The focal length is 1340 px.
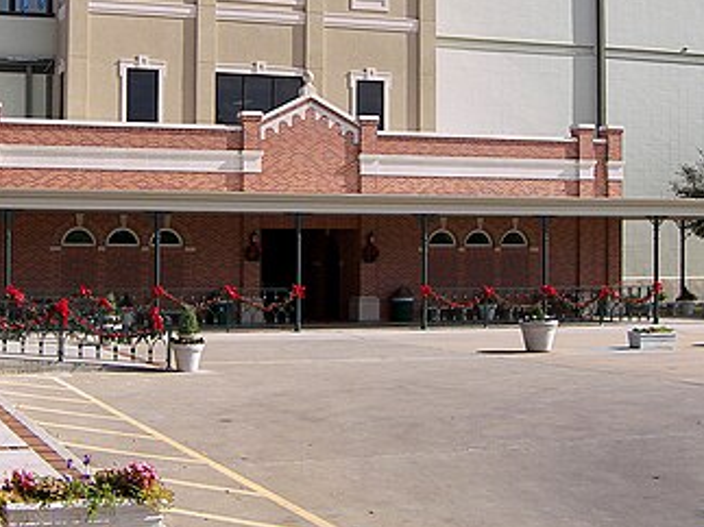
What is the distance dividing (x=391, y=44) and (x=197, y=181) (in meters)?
8.69

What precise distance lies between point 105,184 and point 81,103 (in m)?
3.69

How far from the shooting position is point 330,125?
124ft

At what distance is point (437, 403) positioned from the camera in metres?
19.0

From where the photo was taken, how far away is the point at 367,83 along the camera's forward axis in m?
41.2

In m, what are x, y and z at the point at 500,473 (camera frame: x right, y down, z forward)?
(1.43, 2.03, 13.01)

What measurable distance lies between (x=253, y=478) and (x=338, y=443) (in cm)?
248

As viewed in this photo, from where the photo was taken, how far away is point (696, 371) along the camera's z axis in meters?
24.6

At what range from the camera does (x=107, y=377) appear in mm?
23194

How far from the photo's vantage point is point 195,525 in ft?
34.1

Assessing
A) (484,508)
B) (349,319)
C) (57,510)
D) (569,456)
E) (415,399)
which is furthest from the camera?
(349,319)

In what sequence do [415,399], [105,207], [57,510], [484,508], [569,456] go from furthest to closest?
[105,207] → [415,399] → [569,456] → [484,508] → [57,510]

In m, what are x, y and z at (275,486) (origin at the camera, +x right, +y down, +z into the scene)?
(-0.69, 2.03, 12.27)

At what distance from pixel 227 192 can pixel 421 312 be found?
7.17 metres

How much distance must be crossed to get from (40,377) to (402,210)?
14848 millimetres

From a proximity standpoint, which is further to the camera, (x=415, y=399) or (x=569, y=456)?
(x=415, y=399)

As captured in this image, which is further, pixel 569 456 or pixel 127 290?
pixel 127 290

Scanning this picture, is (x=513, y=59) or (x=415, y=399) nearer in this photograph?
(x=415, y=399)

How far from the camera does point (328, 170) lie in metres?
37.7

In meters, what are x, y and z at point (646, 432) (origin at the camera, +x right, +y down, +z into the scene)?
(3.48, 1.99, 15.94)

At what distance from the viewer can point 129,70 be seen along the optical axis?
38.8 meters

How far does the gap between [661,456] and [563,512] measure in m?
3.41

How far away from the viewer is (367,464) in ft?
44.5
